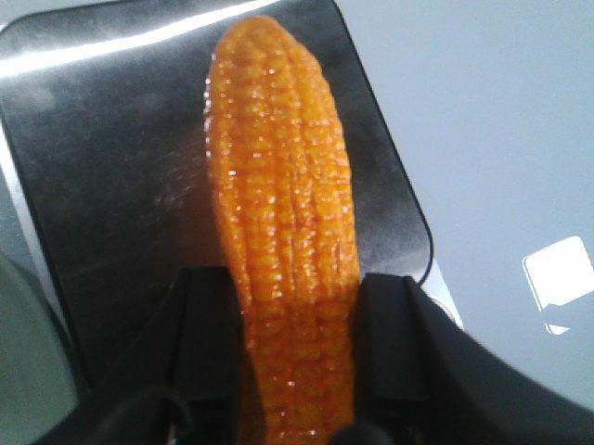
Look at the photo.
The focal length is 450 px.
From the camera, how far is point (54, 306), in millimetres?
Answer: 151
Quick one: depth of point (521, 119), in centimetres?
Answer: 27.9
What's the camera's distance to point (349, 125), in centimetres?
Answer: 19.4
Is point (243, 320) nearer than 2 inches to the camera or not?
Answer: no
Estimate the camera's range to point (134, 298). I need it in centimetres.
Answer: 15.2
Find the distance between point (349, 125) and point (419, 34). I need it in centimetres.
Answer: 11.0
